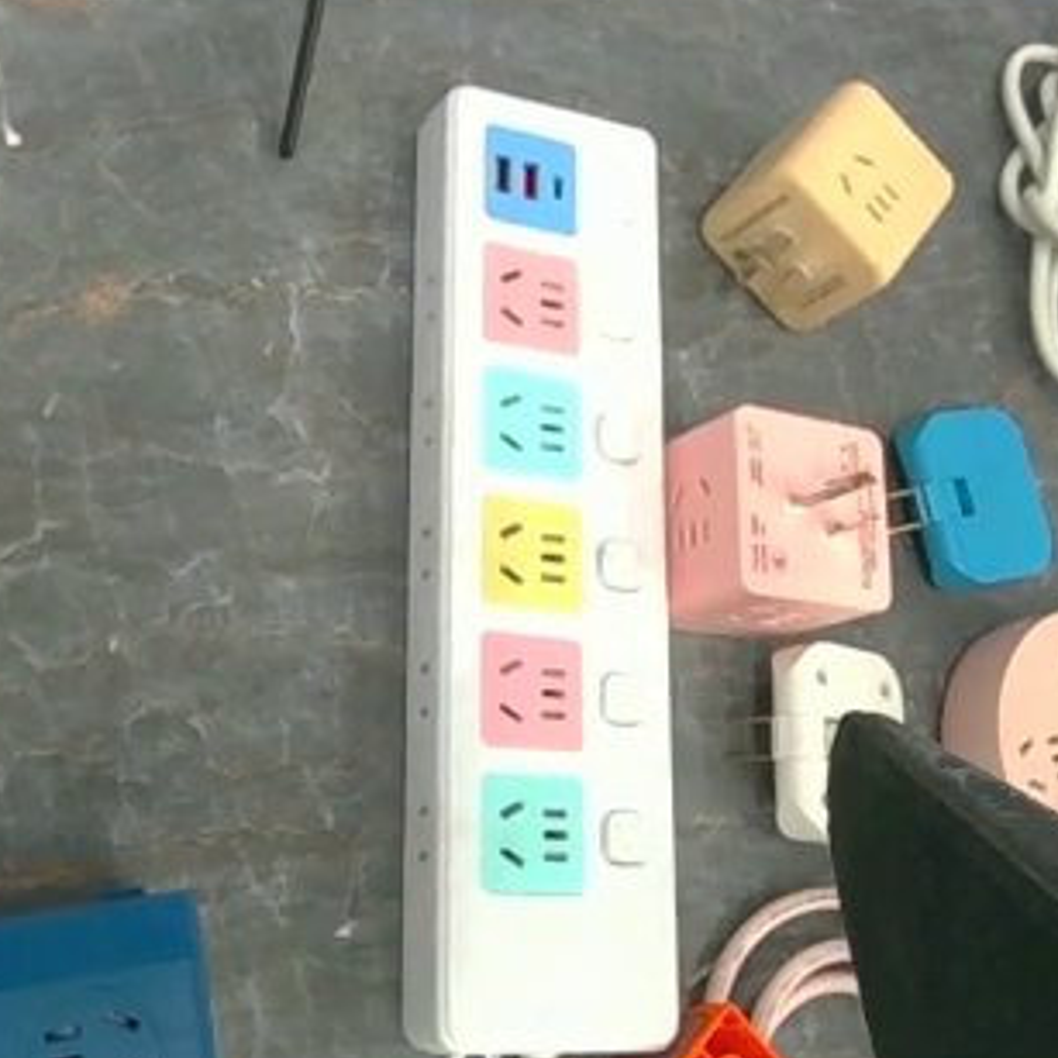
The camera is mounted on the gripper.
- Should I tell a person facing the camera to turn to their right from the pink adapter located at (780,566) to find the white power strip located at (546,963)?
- yes
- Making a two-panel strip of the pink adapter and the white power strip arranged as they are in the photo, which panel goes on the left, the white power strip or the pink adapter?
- the white power strip
